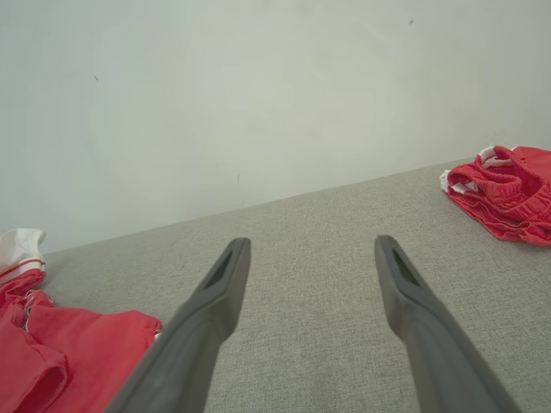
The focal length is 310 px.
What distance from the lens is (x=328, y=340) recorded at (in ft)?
0.715

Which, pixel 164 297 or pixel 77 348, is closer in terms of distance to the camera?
pixel 77 348

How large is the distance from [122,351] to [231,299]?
0.697ft

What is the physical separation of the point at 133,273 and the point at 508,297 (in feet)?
1.273

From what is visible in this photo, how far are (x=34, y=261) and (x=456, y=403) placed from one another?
1.712 feet

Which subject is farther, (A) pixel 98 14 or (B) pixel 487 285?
(A) pixel 98 14

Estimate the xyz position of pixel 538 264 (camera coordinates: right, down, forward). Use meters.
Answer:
(0.211, 0.045, 0.216)

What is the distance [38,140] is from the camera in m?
0.698

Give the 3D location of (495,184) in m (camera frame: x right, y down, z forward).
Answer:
(0.195, -0.021, 0.253)

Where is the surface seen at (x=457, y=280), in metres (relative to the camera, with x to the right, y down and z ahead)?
(0.147, 0.059, 0.228)

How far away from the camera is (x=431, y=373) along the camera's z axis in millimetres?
61

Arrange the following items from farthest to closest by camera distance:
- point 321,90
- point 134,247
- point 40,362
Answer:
point 321,90 → point 134,247 → point 40,362

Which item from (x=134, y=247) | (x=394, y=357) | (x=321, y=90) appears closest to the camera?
(x=394, y=357)

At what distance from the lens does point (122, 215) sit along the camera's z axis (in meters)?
0.746

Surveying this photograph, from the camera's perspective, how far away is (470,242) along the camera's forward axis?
0.856ft

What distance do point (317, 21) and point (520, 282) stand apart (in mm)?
522

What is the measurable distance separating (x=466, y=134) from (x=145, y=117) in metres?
0.629

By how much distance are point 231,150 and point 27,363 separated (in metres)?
0.481

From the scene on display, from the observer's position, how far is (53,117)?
67.6 cm

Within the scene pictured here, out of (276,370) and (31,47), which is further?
(31,47)

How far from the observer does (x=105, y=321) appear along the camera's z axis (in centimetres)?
28.2

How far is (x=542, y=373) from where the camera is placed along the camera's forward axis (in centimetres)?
15.0

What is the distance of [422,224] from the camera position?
30.7cm
